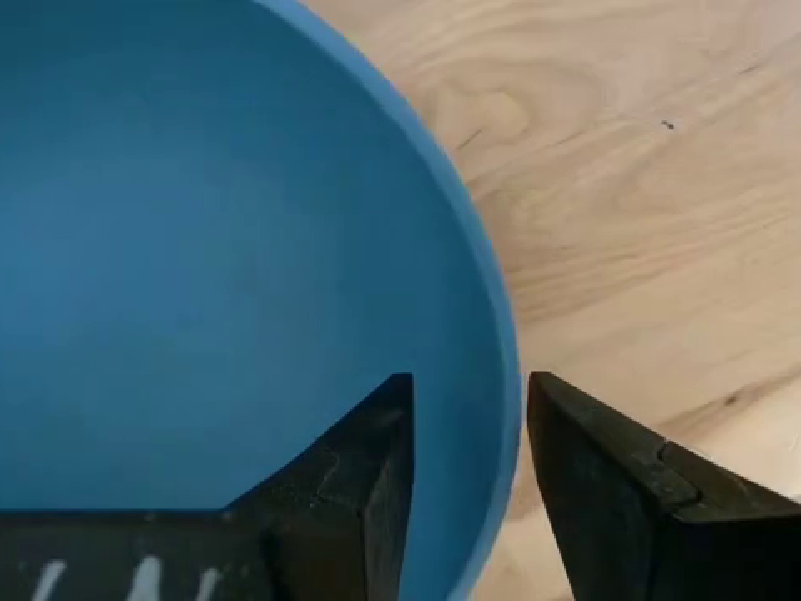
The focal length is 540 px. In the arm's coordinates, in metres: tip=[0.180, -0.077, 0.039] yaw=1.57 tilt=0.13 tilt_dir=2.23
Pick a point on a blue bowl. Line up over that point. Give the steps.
Blue bowl: pixel (136, 251)
Where the gripper would land: (453, 356)
Gap right in the picture ≈ -0.081 m
Gap up in the picture ≈ 0.024 m
Picture right, in the arm's axes = (cos(yaw), sin(yaw)) = (cos(1.57), sin(1.57)) = (0.001, 1.000)
Picture up, in the arm's axes = (-sin(yaw), cos(yaw)) = (-1.000, 0.001)
Move = gap right × picture right + gap up × picture up = -0.081 × (0.001, 1.000) + 0.024 × (-1.000, 0.001) = (-0.024, -0.081) m
Target = tip + move = (0.180, -0.077) + (-0.024, -0.081) = (0.156, -0.158) m
Distance to move = √((-0.024)² + (-0.081)²) = 0.084 m
Lined up before the move (within 0.02 m)? 0.084 ≥ 0.02, so no
